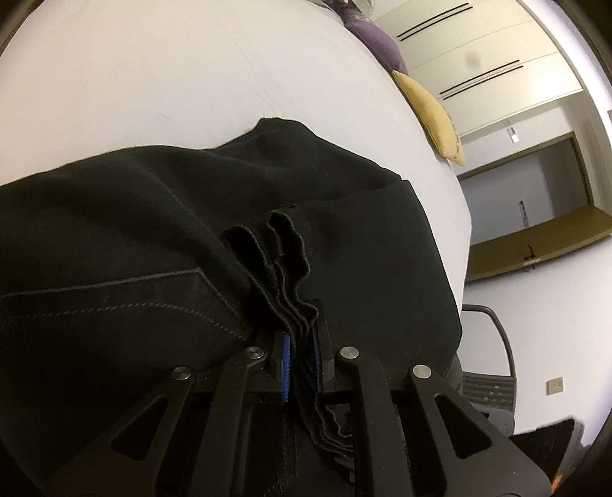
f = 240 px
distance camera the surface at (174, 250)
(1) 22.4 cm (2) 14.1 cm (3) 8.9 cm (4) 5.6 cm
(3)
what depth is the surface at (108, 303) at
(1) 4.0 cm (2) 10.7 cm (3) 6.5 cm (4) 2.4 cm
(3)
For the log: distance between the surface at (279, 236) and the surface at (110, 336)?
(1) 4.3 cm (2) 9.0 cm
(2)
